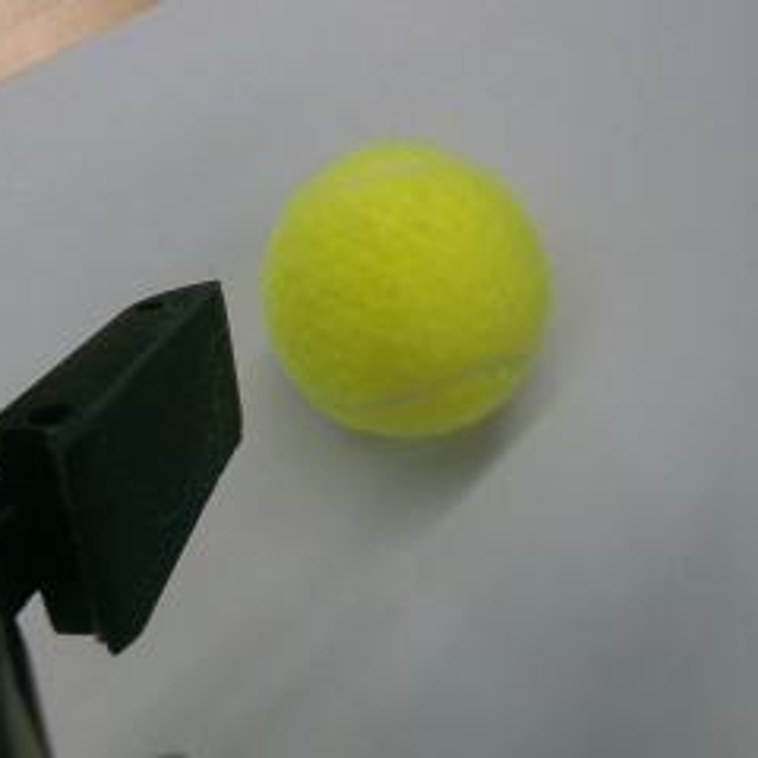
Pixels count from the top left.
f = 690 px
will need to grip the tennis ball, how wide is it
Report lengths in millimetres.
Approximately 62 mm.
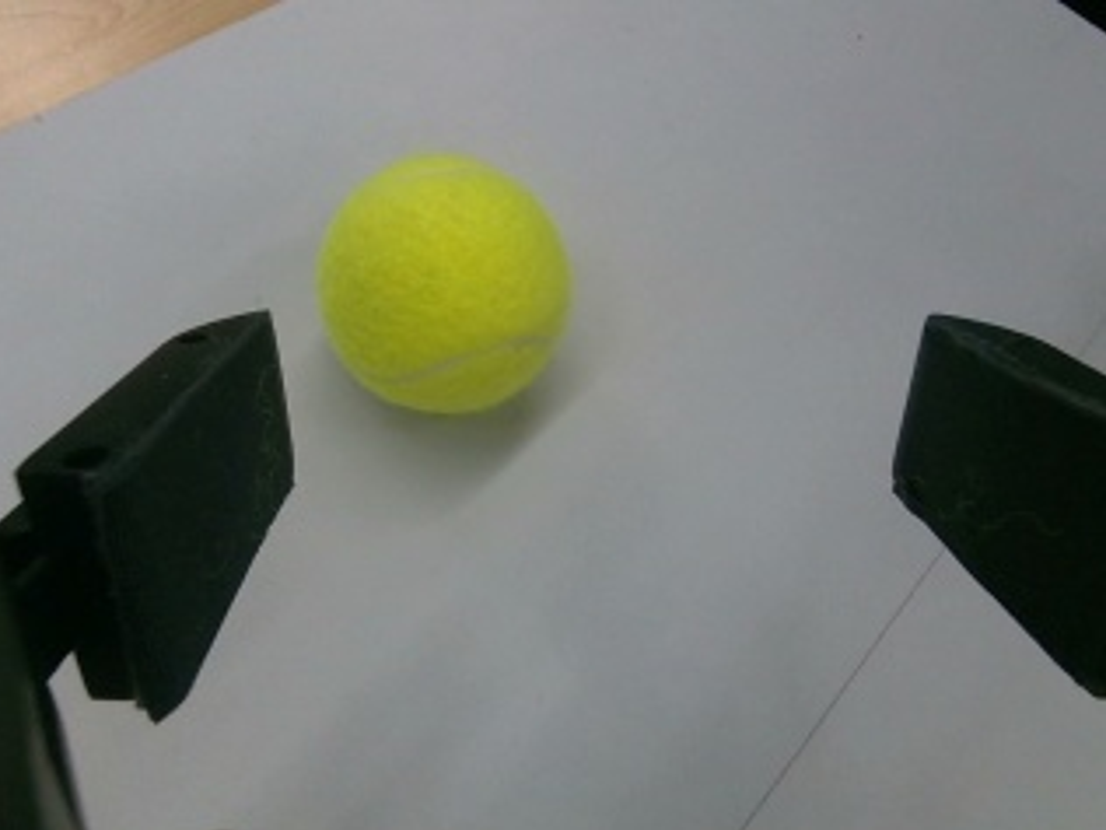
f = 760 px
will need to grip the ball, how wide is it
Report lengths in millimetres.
Approximately 61 mm.
